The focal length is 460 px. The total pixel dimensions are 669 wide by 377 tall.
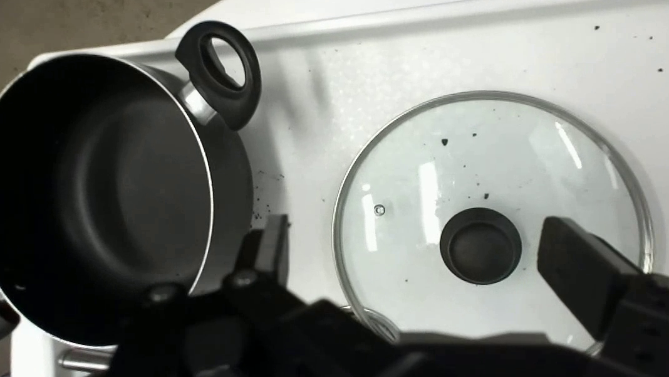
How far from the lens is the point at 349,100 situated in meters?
0.413

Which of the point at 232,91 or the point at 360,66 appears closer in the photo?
the point at 232,91

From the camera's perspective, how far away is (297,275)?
440 millimetres

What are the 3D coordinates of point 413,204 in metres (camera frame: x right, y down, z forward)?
(0.069, 0.014, 0.404)

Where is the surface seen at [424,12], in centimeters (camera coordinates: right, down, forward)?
(7.3, -14.4, 37.4)

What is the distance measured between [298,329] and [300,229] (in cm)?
34.6

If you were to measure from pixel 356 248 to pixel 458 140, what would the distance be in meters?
0.131

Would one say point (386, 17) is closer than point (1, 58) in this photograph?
Yes

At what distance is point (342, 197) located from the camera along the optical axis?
41.8 centimetres

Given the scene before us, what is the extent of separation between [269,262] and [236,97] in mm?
225

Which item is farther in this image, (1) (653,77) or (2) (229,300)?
(1) (653,77)

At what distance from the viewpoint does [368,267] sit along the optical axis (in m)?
0.420

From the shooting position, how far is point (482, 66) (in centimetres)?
38.0

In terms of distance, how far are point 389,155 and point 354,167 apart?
0.109 ft

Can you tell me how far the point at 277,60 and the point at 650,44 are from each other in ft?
0.988

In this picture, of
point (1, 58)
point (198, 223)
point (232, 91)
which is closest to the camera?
point (232, 91)

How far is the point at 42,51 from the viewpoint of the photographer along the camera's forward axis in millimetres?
1392

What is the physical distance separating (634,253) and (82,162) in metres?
0.520

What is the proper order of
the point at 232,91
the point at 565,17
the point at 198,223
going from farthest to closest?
the point at 198,223
the point at 565,17
the point at 232,91

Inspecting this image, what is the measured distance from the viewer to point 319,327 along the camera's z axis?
92mm

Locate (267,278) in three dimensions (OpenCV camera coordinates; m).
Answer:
(-0.017, 0.023, 0.117)

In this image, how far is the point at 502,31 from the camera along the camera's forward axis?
0.373 metres

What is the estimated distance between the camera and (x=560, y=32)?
1.186 ft
